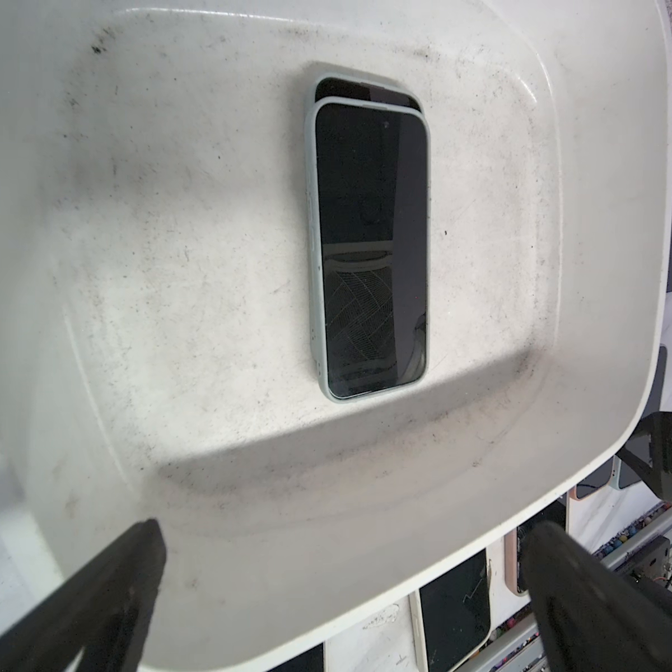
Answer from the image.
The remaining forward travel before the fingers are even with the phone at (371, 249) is 5.9 inches.
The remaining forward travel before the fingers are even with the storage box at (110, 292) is 3.9 inches.
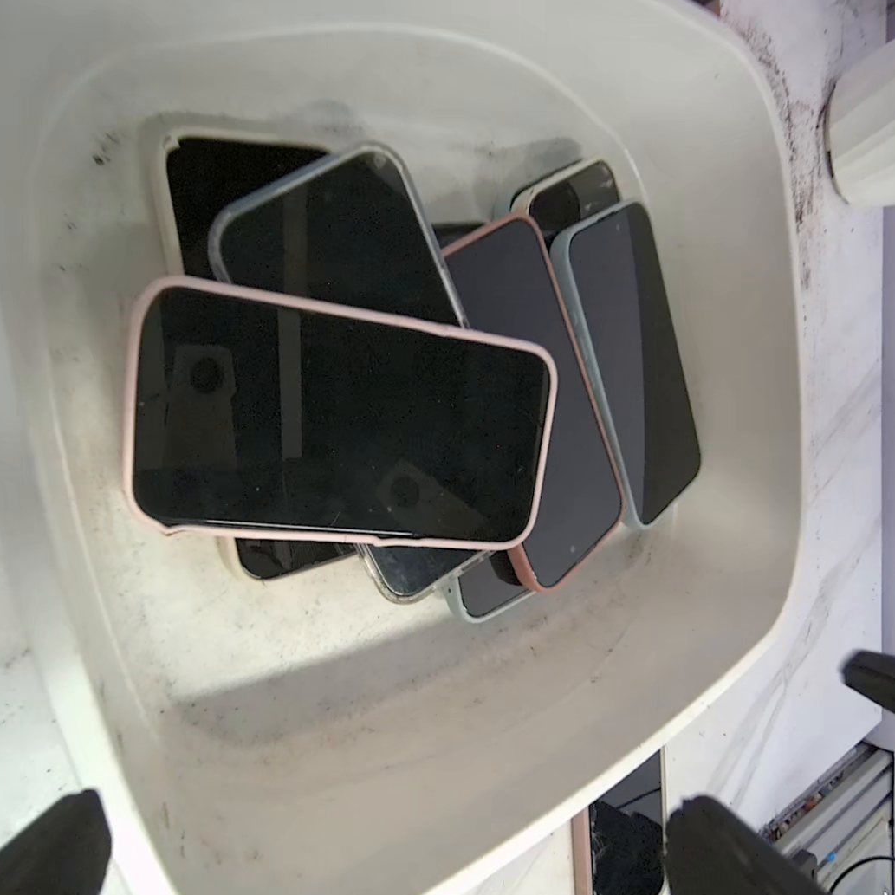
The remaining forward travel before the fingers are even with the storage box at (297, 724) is 4.4 inches.
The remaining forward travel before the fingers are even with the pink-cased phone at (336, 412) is 5.3 inches.
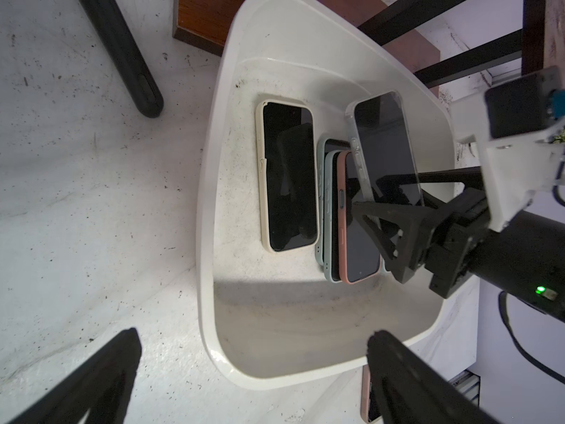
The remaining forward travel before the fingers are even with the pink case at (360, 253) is 7.2 inches.
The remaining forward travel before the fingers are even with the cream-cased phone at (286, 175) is 7.4 inches.
